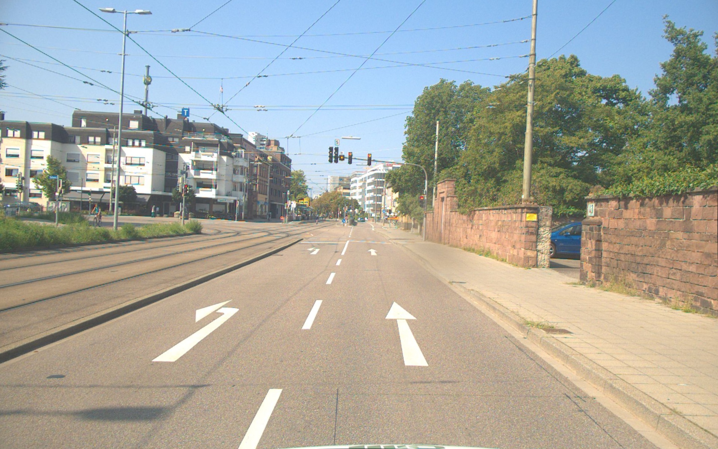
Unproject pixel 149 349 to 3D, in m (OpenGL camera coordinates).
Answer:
(-2.59, -1.48, -7.27)

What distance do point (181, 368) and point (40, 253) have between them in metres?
15.6

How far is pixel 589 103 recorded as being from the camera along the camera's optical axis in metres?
42.5

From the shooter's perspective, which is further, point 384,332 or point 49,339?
point 384,332

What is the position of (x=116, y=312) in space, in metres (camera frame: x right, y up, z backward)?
(-3.85, -1.35, -9.36)

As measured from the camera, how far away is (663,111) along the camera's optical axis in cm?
3766

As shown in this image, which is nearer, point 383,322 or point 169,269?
point 383,322

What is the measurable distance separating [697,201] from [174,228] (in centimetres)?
3129

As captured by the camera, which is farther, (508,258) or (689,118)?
(689,118)

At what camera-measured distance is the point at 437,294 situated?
12.9m

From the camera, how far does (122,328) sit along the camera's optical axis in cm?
846

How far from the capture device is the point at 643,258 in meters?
12.2

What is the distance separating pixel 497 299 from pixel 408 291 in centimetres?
266

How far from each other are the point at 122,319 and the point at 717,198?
9538 millimetres

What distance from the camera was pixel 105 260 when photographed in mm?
18110

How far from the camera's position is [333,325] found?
29.5 ft

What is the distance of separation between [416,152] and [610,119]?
16353mm

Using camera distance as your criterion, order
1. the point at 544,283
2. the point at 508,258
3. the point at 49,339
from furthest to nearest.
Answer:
the point at 508,258, the point at 544,283, the point at 49,339

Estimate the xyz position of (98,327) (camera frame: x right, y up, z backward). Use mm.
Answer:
(-3781, -1443, -8580)

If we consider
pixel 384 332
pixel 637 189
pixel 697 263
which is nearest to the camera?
pixel 384 332

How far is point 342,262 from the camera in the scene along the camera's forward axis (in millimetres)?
21796

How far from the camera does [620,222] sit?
1325 cm

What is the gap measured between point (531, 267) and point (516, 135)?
23.7 metres
